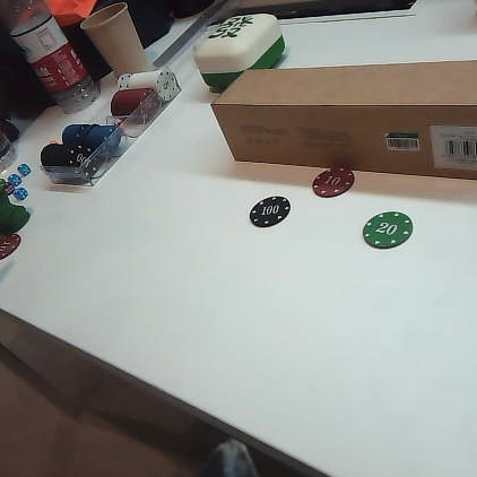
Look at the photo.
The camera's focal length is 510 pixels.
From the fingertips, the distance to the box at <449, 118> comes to 34.4 cm.
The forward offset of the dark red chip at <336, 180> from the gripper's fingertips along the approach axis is 36.7 cm.
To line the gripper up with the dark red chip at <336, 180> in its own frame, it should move 5.3 cm to the right and 10.5 cm down.
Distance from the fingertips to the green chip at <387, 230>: 32.2 cm.
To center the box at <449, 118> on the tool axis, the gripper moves 12.8 cm to the right and 3.3 cm down.
